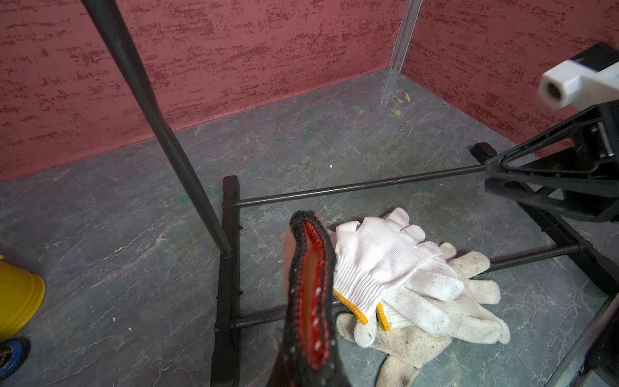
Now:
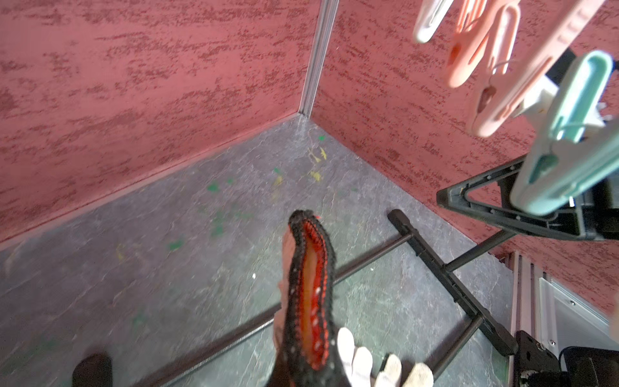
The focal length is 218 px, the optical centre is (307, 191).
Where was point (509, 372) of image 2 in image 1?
[608, 311]
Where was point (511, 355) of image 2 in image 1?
[617, 293]
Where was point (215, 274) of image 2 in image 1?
[303, 159]
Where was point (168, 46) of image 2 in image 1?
out of view
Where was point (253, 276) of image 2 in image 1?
[330, 166]
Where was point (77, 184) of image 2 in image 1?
[229, 97]
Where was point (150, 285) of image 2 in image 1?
[263, 156]
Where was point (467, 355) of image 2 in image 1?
[546, 275]
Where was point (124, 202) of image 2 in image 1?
[251, 113]
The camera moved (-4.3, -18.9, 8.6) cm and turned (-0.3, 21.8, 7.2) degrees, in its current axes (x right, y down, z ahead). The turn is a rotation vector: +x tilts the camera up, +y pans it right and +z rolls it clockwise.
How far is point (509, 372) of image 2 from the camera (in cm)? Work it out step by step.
Match in image 1: (608, 311)
Lens distortion: small, but non-square pixels can throw off triangulation
Depth by eye ≈ 38.4 cm
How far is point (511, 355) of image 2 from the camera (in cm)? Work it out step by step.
Match in image 1: (617, 293)
Lens distortion: small, but non-square pixels can throw off triangulation
Depth by eye ≈ 40.3 cm
